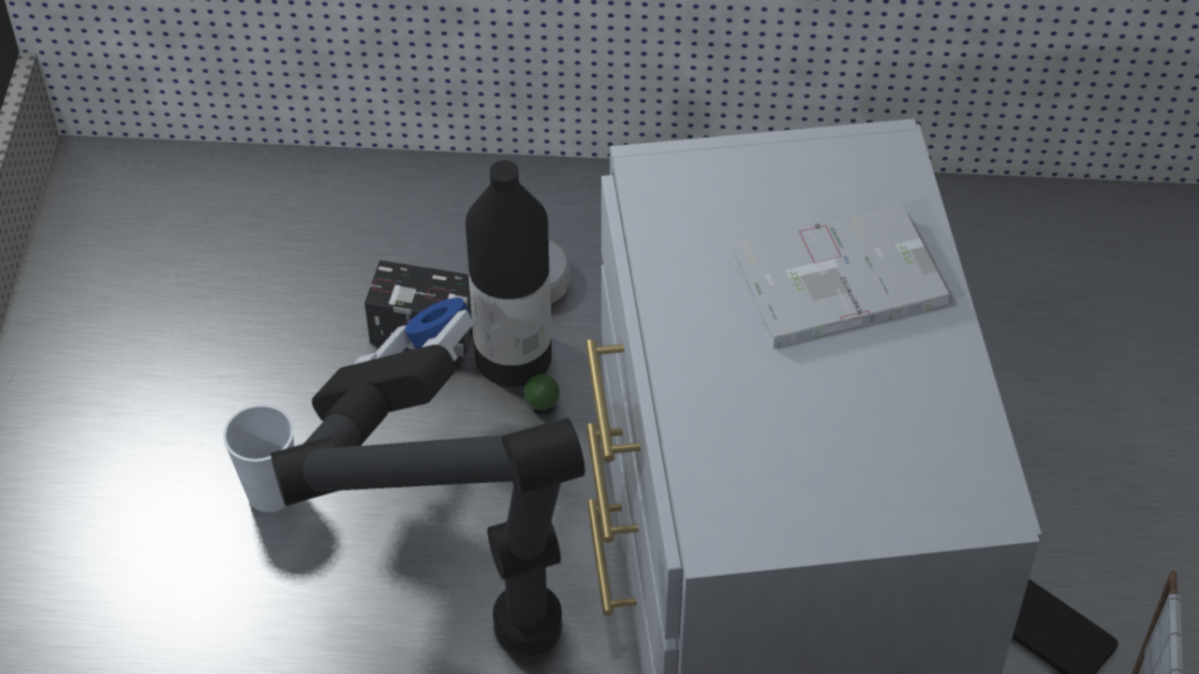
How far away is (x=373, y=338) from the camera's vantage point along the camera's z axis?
8.214ft

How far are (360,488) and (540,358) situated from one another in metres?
0.44

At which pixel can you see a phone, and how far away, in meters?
(1061, 634), 2.264 meters

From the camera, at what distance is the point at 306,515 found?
2.37 meters

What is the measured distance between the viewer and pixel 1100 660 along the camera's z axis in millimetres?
2244

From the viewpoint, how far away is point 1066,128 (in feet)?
8.55

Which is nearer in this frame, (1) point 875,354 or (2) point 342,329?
(1) point 875,354

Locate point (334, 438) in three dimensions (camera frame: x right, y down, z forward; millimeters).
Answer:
(-259, 99, 2140)

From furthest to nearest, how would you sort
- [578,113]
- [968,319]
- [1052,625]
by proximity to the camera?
[578,113] → [1052,625] → [968,319]

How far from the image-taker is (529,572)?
2150mm

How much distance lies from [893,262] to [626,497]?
39.1 cm

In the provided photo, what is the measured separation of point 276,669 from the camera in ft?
7.37

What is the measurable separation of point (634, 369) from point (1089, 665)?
61.7cm

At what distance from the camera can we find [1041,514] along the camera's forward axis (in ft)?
7.76

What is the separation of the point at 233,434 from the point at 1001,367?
2.839 ft

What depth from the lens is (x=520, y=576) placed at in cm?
216.2

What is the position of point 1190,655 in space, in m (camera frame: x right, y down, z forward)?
(0.609, 0.329, 2.257)

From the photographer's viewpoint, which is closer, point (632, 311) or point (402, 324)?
point (632, 311)
